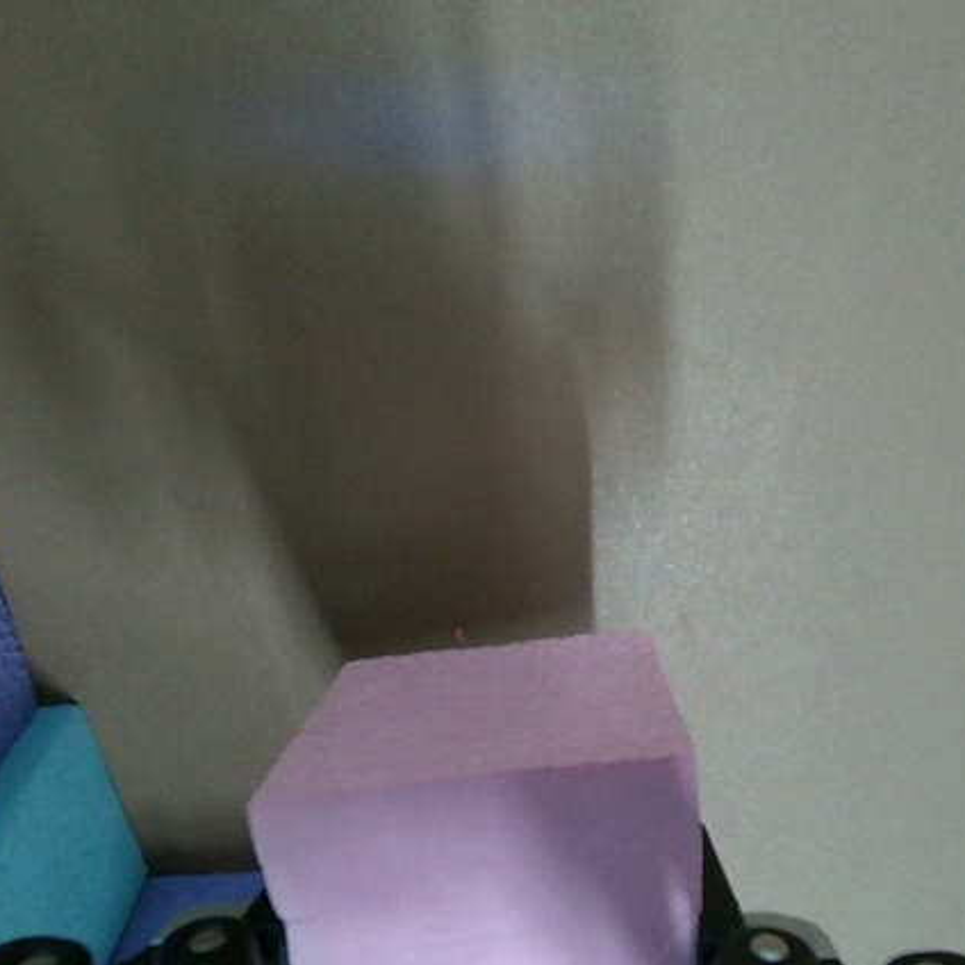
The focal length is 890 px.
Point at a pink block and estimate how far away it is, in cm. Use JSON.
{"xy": [476, 829], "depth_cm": 11.4}
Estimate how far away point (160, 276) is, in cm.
17.1
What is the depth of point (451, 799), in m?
0.113
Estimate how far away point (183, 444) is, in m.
0.187
